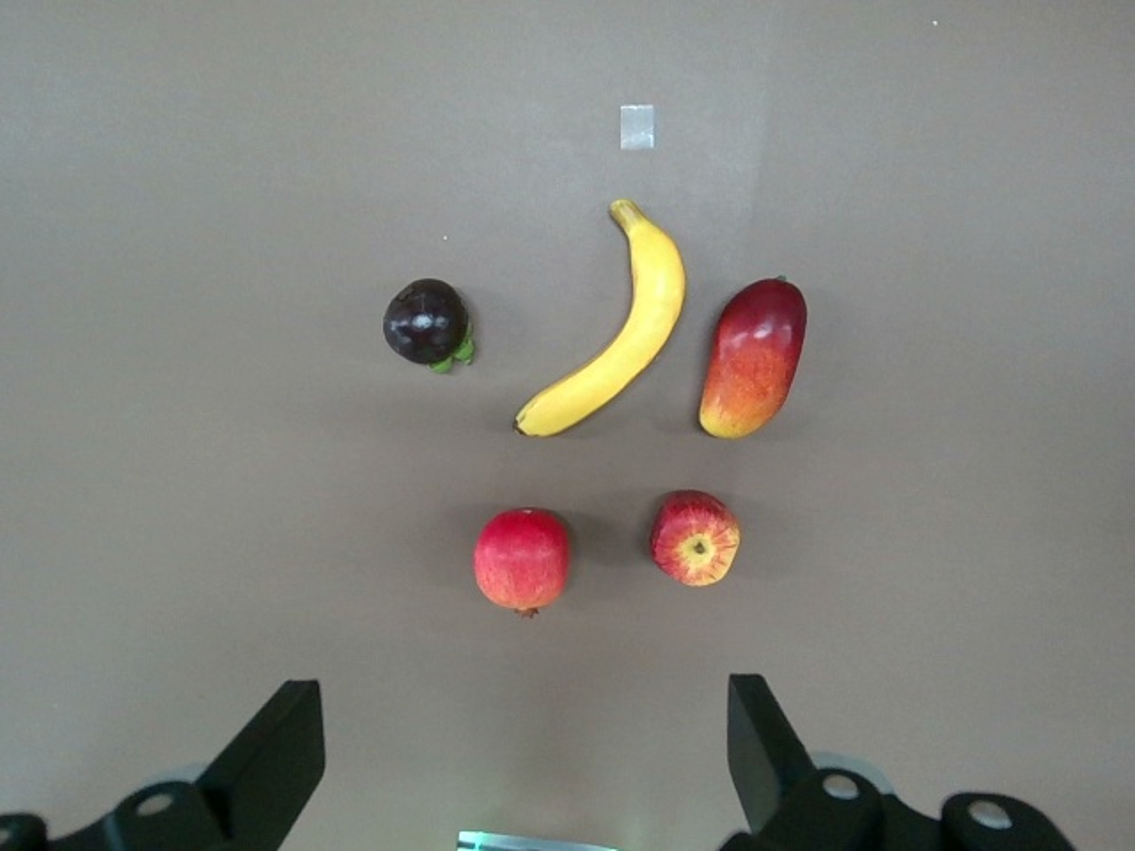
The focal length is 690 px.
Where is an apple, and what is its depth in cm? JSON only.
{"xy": [696, 536], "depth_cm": 51.2}
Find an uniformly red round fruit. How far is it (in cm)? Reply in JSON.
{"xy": [522, 554], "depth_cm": 51.7}
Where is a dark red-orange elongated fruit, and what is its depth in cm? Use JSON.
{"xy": [758, 335], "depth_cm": 48.0}
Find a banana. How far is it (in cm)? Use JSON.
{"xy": [570, 399], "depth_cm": 51.2}
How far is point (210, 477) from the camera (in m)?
0.581
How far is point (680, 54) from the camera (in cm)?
48.5
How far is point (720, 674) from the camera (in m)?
0.604
